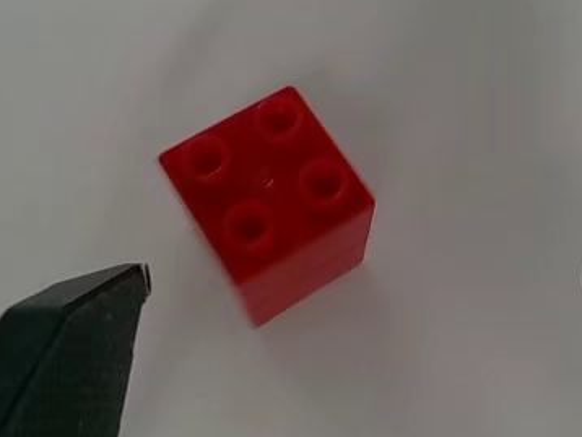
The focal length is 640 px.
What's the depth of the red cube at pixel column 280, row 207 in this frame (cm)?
12cm
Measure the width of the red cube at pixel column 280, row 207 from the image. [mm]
29mm
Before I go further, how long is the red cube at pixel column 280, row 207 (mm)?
41mm
